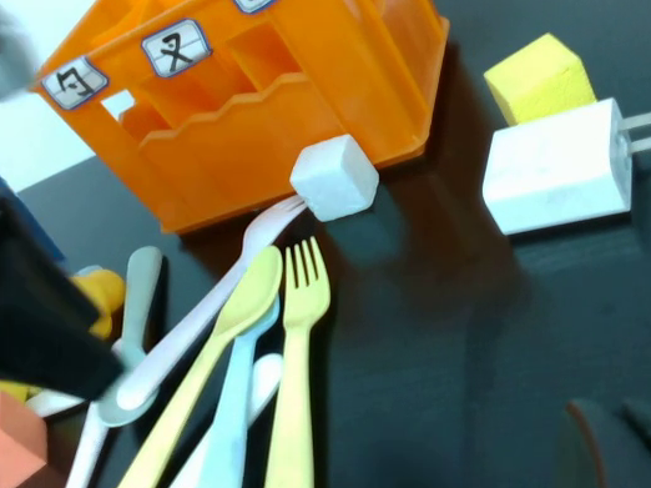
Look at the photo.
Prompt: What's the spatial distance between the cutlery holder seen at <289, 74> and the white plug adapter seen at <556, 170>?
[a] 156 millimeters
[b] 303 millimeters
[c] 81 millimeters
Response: a

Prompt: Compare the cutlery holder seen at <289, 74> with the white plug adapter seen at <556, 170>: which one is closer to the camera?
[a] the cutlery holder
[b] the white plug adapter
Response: b

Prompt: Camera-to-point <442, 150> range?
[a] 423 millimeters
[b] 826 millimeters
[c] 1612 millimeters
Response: a

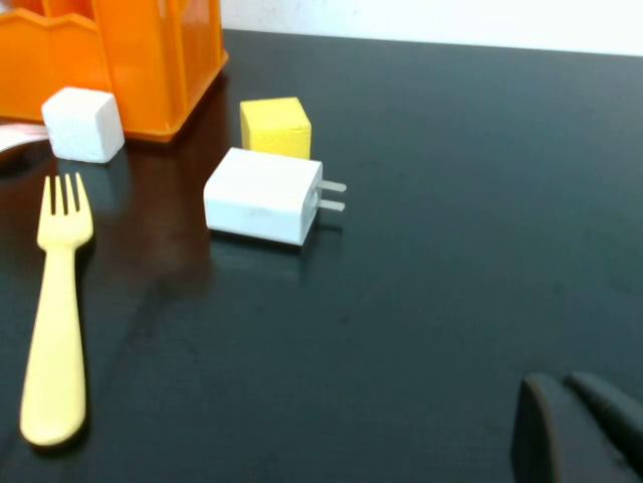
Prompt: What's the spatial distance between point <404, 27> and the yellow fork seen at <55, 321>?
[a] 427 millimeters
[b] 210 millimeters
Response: a

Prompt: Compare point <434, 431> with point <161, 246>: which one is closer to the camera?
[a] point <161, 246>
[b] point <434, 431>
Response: b

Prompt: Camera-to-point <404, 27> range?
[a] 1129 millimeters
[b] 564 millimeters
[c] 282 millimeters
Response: b

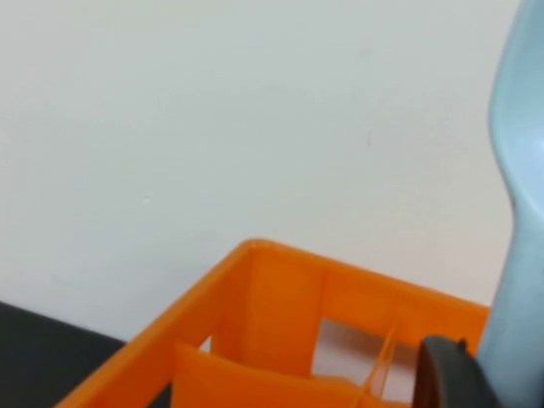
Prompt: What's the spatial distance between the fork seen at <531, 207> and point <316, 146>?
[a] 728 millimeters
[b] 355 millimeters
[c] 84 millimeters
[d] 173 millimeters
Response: d

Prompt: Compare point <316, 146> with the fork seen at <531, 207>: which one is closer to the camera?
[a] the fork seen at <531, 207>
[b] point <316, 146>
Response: a

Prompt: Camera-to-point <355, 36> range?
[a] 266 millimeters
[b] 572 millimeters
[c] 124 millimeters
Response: a

